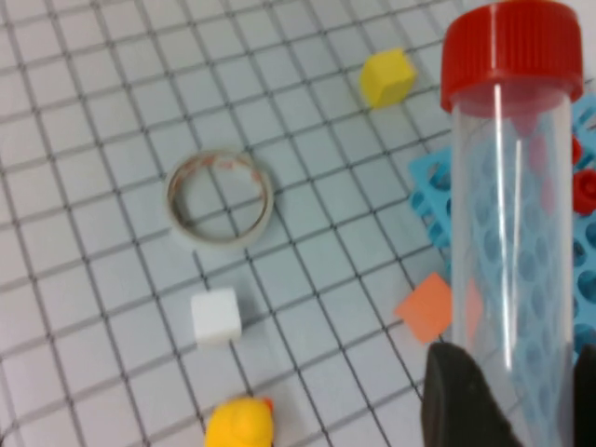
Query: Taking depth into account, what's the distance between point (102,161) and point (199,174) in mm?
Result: 85 mm
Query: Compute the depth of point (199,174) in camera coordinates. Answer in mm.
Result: 503 mm
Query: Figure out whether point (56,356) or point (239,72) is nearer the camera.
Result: point (56,356)
